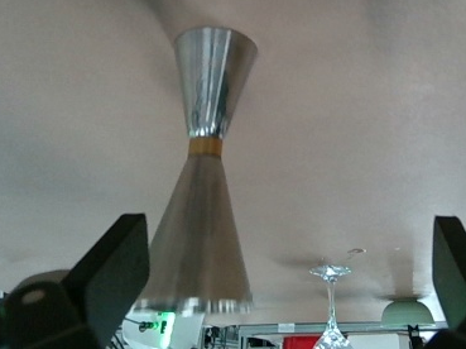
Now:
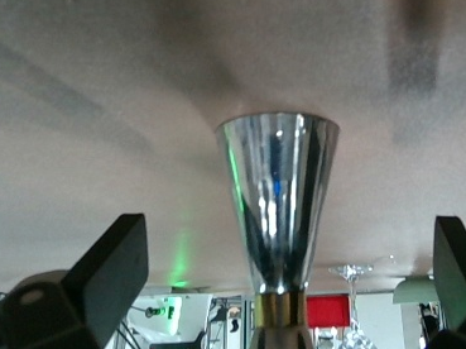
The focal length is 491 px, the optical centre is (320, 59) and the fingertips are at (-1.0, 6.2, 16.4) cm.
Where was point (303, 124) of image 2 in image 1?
[228, 45]
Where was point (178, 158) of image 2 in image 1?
[150, 77]
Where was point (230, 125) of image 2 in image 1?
[182, 41]
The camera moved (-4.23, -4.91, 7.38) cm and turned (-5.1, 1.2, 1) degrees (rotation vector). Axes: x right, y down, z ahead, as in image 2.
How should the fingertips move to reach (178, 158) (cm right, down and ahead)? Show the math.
Match in image 1: (150, 77)
Lens distortion: small
Without the rotation = (150, 77) rotated by (5.1, -1.2, -1) degrees = (138, 36)
Shift in y = 36 - 158 = -122 px
Pixels from centre = 36 - 59 = -23 px
Depth = (focal length · move down - pixels from centre · move ahead) / shift = (491 · (-4.91) - (-23) · 7.38) / (-122) = (-2410.81 - (-169.74)) / (-122) = -2241.07 / (-122) = 18.4 cm
Right of the camera = (x - centre x) · depth / focal length = (178 - 320) · 18.4 / 491 = -5.3 cm
Down from the camera = (y - centre y) · depth / focal length = (158 - 59) · 18.4 / 491 = 3.7 cm
From the fingertips = (right, down, depth) - fingertips = (-5.3, 3.7, 18.4) - (-1.0, 6.2, 16.4) = (-4.3, -2.5, 2.0) cm
Between the fingers? no
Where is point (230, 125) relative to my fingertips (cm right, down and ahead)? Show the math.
Match in image 1: (182, 41)
Lens distortion: small
Without the rotation = (182, 41) rotated by (5.1, -1.2, -1) degrees = (169, -1)
Shift in y = -1 - 125 = -126 px
Pixels from centre = -1 - 59 = -60 px
Depth = (focal length · move down - pixels from centre · move ahead) / shift = (491 · (-4.91) - (-60) · 7.38) / (-126) = (-2410.81 - (-442.8)) / (-126) = -1968.01 / (-126) = 15.6 cm
Right of the camera = (x - centre x) · depth / focal length = (230 - 320) · 15.6 / 491 = -2.9 cm
Down from the camera = (y - centre y) · depth / focal length = (125 - 59) · 15.6 / 491 = 2.1 cm
From the fingertips = (right, down, depth) - fingertips = (-2.9, 2.1, 15.6) - (-1.0, 6.2, 16.4) = (-1.9, -4.1, -0.8) cm
Between the fingers? no
